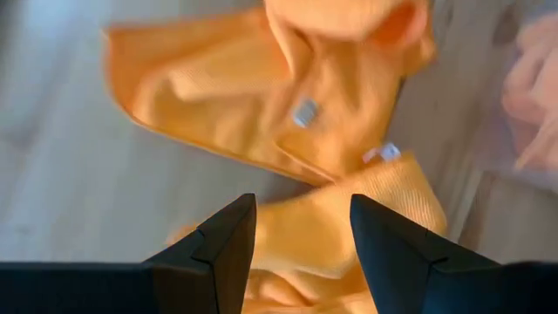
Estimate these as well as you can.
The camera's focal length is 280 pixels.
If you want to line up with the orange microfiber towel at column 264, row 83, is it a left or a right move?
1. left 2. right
1

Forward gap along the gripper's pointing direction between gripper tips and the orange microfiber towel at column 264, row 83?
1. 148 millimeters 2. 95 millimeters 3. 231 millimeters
1

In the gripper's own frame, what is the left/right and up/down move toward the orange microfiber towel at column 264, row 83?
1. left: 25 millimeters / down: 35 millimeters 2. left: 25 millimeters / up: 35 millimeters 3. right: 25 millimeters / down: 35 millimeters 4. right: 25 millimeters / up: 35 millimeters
2

